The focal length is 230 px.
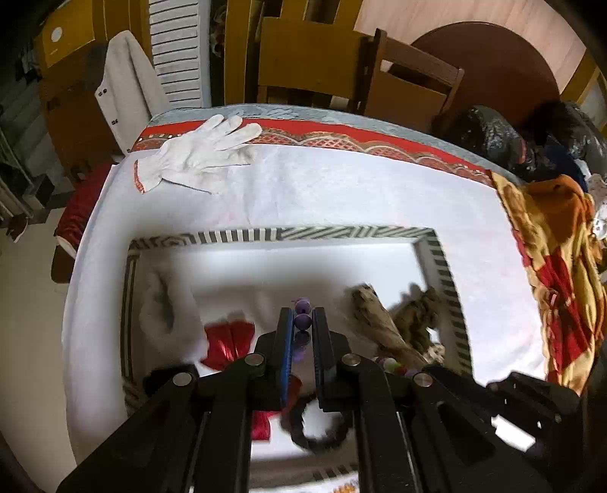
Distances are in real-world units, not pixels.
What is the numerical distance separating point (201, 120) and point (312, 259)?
11.95 inches

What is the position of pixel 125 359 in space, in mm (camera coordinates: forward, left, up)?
(139, 151, -89)

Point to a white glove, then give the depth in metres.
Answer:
[197,152], 0.272 metres

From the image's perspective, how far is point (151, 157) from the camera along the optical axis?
256 millimetres

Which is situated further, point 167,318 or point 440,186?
point 440,186

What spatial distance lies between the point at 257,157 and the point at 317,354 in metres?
0.279

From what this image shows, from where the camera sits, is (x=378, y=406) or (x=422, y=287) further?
(x=422, y=287)

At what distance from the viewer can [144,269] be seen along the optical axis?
0.626ft

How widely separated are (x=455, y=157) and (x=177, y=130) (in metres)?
0.566

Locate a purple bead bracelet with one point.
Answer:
(302, 316)

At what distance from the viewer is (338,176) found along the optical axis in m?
0.306

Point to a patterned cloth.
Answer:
[550,273]

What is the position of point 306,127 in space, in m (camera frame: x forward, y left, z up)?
(0.346, -0.004, 0.210)

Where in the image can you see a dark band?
[319, 429]

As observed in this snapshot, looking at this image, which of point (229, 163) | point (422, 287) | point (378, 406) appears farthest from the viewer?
point (229, 163)

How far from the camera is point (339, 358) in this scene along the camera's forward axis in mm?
82

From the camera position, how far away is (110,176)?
0.257 m

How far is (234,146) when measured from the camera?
29.1 centimetres

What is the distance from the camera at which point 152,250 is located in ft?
0.645

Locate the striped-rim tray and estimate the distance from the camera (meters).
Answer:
(342, 232), 0.229 meters

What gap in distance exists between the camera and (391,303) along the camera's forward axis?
23.6 centimetres

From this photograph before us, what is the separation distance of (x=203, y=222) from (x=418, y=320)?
0.254 meters
